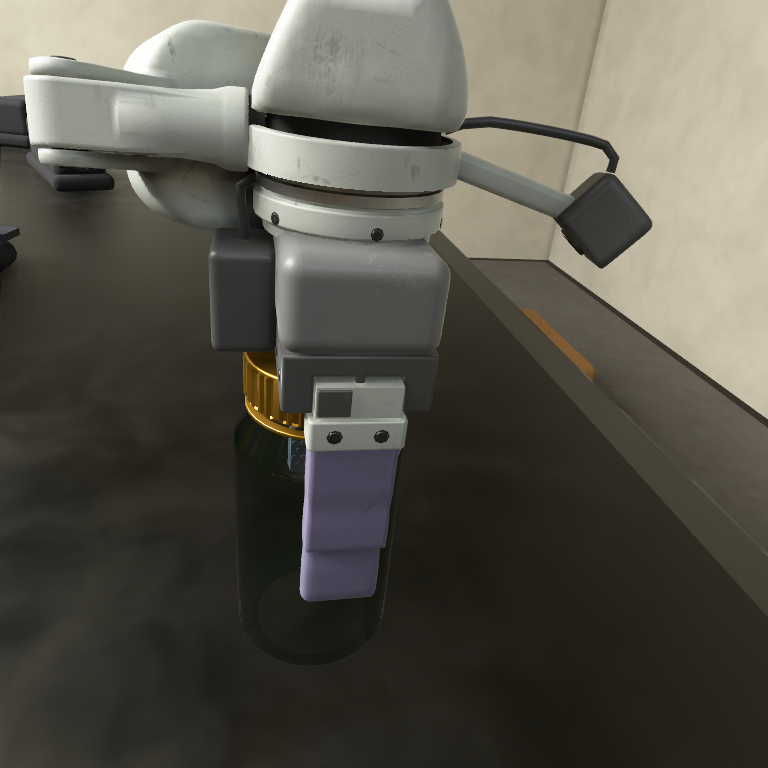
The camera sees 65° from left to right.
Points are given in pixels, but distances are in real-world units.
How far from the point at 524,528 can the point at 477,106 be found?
3.573 meters

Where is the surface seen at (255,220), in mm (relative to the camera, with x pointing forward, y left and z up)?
(218, 46, 59)

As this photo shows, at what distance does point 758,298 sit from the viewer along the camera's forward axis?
2.362 m

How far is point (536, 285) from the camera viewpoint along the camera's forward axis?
3.532 metres

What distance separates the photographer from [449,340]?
1.970 feet

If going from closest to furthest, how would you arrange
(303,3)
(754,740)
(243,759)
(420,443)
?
(303,3), (243,759), (754,740), (420,443)

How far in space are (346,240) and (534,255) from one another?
4034 mm

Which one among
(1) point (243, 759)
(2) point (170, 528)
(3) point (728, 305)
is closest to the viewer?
(1) point (243, 759)

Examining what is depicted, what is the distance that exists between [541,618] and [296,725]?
13.1 centimetres

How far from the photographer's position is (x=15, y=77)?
300.2cm

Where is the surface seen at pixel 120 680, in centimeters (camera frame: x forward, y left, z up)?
(25.6, 11.1, -12.5)

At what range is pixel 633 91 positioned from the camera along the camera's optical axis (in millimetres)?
3116

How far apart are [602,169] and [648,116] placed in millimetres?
427

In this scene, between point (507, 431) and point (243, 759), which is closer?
point (243, 759)

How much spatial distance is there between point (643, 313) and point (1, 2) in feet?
11.282

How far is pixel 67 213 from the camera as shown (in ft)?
2.895

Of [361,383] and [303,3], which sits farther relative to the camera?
[361,383]

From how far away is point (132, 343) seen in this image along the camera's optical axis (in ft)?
1.749

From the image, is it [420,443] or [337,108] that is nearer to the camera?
[337,108]

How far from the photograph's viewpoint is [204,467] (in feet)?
1.273

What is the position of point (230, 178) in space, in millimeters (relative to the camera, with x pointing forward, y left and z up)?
(209, 53, 71)

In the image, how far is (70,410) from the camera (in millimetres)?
432

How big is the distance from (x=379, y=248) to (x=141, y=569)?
0.738ft
